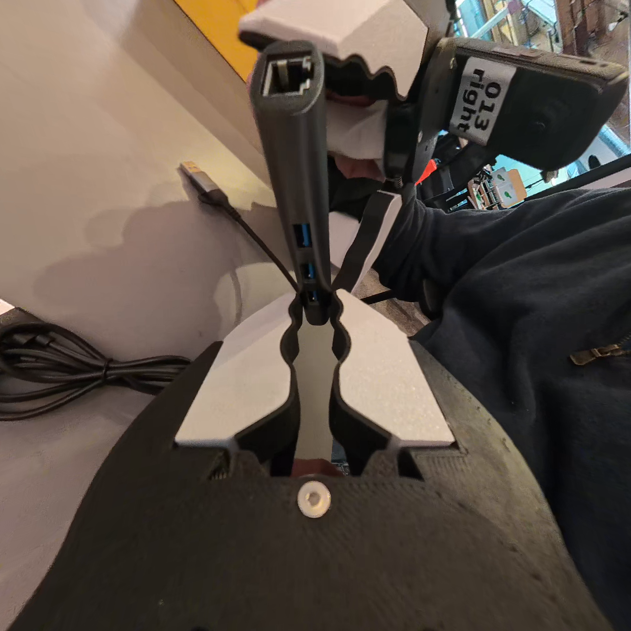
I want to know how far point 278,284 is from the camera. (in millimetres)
256 mm

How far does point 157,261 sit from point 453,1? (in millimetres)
2202 mm

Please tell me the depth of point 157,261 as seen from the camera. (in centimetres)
18 cm

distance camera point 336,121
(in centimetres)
16 cm

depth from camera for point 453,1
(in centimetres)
140 cm

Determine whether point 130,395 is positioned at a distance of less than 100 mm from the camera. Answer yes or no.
No

